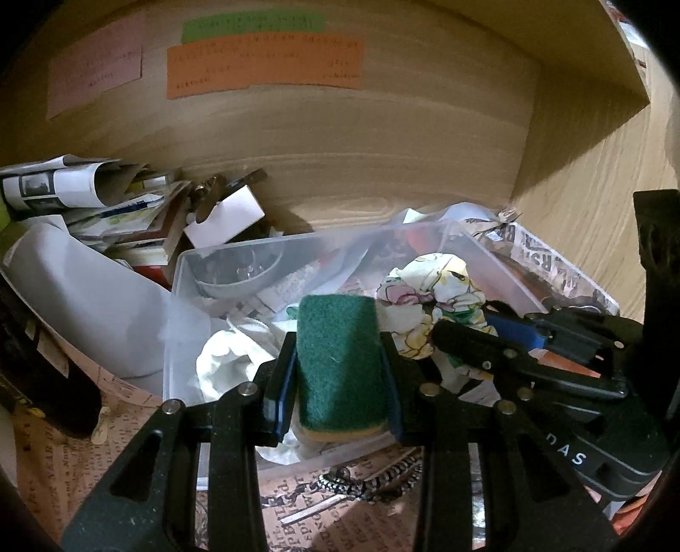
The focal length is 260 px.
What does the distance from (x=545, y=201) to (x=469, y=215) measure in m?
0.145

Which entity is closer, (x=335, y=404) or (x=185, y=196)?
(x=335, y=404)

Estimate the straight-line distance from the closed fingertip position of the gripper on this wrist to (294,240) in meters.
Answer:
0.099

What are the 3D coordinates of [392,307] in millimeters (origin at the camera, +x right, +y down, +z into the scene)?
(30, 19, 142)

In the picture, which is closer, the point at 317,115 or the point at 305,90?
the point at 305,90

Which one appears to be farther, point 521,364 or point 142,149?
point 142,149

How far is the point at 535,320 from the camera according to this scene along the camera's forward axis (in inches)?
4.68

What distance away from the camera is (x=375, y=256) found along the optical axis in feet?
0.903

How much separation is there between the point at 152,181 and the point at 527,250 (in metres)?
0.546

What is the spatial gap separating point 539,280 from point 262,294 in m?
0.382

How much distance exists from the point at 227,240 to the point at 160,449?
198 millimetres

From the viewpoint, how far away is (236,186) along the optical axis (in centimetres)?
21.3

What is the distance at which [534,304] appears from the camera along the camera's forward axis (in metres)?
0.163

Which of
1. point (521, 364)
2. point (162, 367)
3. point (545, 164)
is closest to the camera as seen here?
point (521, 364)

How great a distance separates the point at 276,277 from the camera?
0.784ft

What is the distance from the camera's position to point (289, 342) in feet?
0.352

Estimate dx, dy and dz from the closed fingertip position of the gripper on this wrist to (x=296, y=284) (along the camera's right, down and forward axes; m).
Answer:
(-0.040, -0.025, 0.115)

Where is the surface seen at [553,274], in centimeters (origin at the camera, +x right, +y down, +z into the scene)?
(35.7, 0.0, 32.5)

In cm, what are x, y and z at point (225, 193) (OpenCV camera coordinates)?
(-10.1, -7.2, 21.0)

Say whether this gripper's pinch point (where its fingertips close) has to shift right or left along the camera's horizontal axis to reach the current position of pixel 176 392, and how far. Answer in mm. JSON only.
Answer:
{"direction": "left", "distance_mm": 78}

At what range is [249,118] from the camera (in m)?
0.222

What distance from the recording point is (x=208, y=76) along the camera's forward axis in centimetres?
17.7

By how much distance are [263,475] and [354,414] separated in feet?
0.335

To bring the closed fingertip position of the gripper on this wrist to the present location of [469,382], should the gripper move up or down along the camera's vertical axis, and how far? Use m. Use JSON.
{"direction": "down", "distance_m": 0.026}

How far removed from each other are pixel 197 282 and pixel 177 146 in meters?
0.150

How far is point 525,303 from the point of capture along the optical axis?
0.560ft

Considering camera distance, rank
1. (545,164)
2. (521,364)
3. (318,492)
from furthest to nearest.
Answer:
(545,164) → (318,492) → (521,364)
